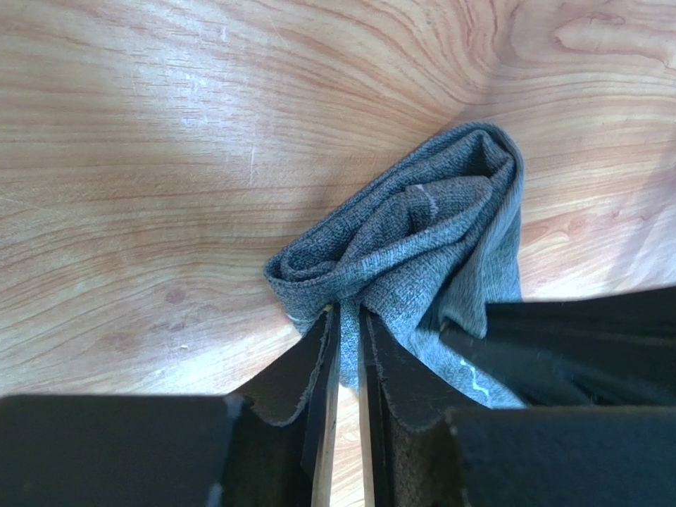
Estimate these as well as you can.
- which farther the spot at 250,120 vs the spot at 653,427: the spot at 250,120
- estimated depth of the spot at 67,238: 0.103 metres
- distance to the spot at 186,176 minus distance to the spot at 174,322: -0.020 metres
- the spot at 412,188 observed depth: 0.148 metres
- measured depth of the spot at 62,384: 0.121 metres
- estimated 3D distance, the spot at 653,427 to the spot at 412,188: 0.121 metres
